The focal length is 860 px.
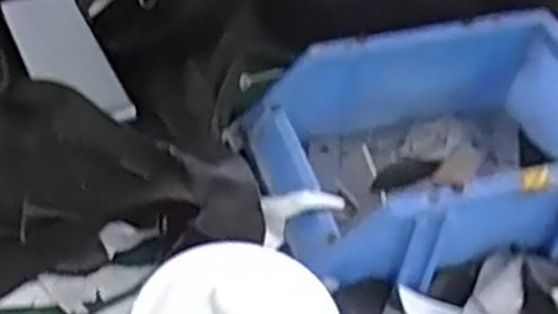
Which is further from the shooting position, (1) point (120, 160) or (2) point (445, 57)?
(2) point (445, 57)

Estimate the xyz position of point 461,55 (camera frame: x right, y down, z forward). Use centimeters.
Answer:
(10.2, -5.8, 50.5)

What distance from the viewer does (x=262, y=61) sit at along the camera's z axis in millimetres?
561

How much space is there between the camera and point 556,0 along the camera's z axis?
1.691ft

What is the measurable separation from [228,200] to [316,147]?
0.312ft

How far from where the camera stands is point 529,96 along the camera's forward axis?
20.80 inches

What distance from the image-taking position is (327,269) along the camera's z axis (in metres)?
0.43

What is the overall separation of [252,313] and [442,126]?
0.764ft

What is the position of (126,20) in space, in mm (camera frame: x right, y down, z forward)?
(-88, -80, 496)

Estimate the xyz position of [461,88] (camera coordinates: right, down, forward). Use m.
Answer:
(0.108, -0.041, 0.533)

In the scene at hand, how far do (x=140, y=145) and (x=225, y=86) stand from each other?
0.06 m

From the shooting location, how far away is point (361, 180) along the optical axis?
50.4 cm

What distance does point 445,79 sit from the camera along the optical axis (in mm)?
520

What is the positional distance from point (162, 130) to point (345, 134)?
0.391 ft

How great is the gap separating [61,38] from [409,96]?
21.0 cm

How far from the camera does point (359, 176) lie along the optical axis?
506 mm

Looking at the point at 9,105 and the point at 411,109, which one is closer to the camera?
the point at 9,105

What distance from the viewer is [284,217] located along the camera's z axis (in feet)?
1.46

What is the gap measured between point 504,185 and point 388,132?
122 millimetres

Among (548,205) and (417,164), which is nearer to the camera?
(548,205)

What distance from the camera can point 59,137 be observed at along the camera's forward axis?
1.441ft
